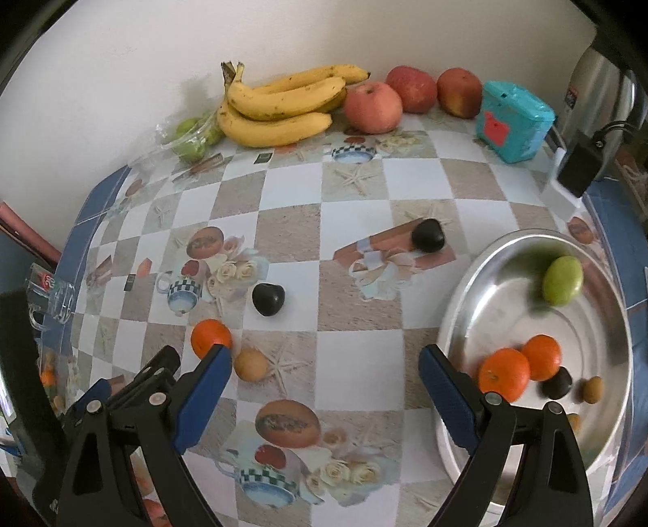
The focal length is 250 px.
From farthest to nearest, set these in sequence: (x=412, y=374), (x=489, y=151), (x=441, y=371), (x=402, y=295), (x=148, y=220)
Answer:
(x=148, y=220) → (x=489, y=151) → (x=402, y=295) → (x=412, y=374) → (x=441, y=371)

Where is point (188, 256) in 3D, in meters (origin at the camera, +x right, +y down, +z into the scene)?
(-0.153, -0.010, 0.253)

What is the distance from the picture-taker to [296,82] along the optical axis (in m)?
0.275

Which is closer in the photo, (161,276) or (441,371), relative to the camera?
(441,371)

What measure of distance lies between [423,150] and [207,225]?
265mm

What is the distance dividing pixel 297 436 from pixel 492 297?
7.50 inches

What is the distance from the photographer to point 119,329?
232mm

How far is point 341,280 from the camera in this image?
0.205m

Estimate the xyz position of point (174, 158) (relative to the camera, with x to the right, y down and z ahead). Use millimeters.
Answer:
(-278, -201, 376)

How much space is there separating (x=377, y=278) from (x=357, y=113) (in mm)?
198

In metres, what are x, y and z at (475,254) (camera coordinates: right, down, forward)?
(0.133, -0.010, 0.191)

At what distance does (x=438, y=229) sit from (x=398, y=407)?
5.51 inches

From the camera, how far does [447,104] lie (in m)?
0.272

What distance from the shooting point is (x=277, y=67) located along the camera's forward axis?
1.011 feet

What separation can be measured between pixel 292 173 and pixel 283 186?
21 millimetres

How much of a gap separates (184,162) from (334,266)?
0.337m

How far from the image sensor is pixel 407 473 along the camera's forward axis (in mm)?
126

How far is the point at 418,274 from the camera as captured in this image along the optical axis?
0.637ft

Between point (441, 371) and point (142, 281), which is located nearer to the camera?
point (441, 371)

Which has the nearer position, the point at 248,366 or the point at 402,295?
the point at 248,366

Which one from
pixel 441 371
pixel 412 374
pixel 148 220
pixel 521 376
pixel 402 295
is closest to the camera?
pixel 441 371

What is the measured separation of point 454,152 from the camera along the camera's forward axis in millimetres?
248

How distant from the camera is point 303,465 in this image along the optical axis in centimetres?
14.3
